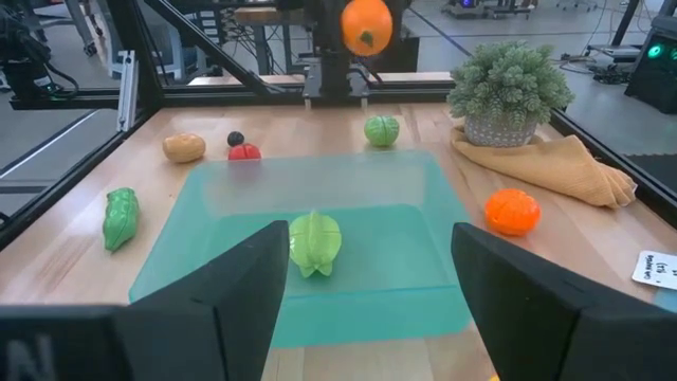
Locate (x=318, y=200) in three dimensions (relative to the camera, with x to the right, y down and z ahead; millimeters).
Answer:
(-21, 14, 394)

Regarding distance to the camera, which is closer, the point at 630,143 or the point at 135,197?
the point at 135,197

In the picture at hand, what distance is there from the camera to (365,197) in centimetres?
39.8

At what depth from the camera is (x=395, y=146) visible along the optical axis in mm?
522

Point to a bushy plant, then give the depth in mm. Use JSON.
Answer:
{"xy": [511, 90], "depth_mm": 406}

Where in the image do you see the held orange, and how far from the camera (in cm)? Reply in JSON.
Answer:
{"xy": [368, 24], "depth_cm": 33.5}

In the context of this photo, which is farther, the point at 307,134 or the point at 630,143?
the point at 630,143

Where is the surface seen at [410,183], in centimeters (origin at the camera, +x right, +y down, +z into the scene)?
(8.3, -0.5, 39.0)

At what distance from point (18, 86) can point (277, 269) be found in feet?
2.769

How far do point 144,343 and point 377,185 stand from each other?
14.08 inches

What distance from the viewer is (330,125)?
588mm

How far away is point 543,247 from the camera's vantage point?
344mm

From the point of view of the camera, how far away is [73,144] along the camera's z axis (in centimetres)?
238.7

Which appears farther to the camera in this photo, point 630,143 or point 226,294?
point 630,143

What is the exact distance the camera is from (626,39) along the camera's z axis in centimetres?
348.7

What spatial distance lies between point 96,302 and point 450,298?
30.0 centimetres

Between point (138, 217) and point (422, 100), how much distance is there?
1.688 ft

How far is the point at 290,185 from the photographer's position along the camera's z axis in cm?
38.0

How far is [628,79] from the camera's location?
281.1 cm
